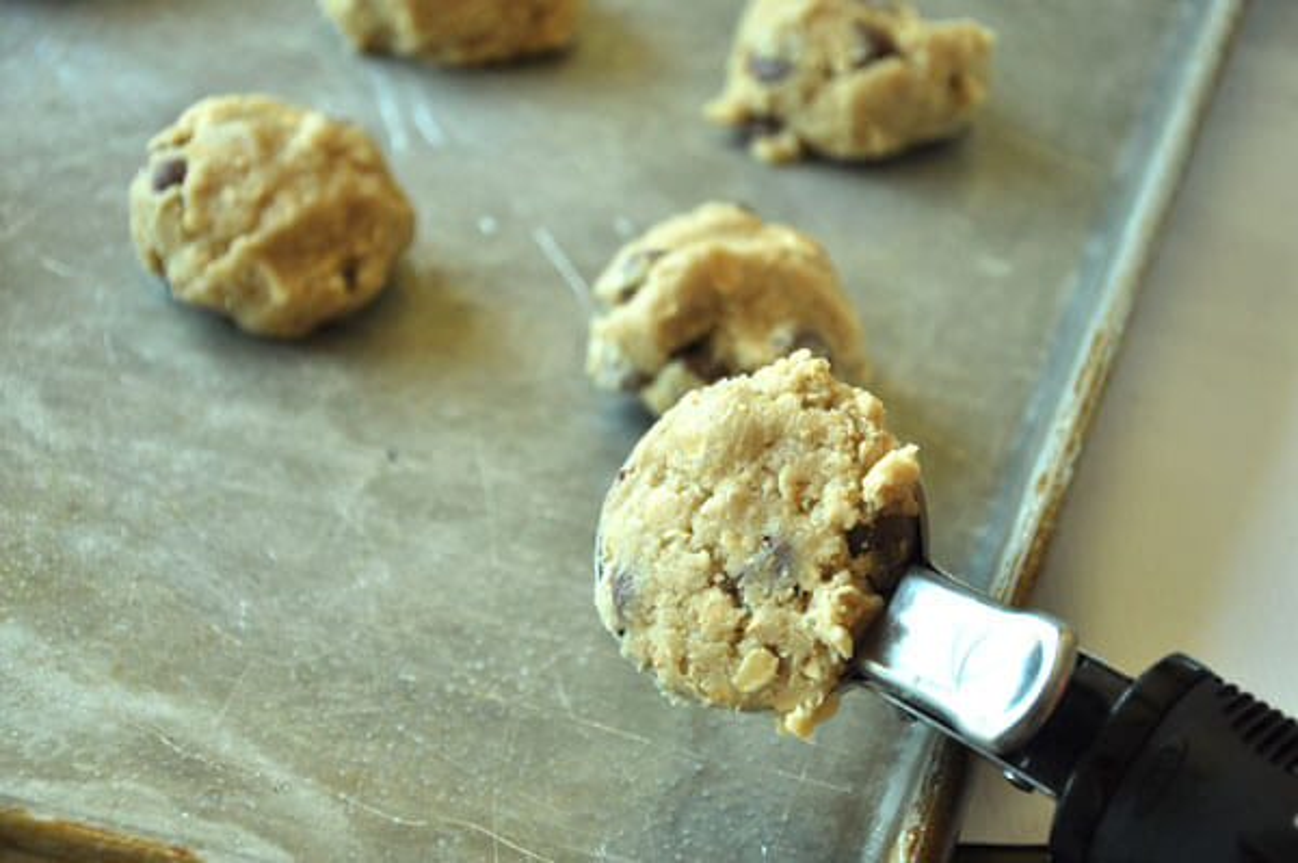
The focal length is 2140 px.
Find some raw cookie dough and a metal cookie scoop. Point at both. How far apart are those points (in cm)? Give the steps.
Raw cookie dough: at (756, 537), depth ≈ 25.6 cm
Metal cookie scoop: at (963, 658), depth ≈ 23.4 cm
Gap in the image plane ≈ 2.5 cm
Depth gap = 25.6 − 23.4 = 2.2 cm
Distance = √(gap in the image plane² + depth gap²) = √(2.5² + 2.2²) = 3.3 cm
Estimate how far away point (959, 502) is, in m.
0.316
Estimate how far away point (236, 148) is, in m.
0.328
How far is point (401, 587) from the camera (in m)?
0.293
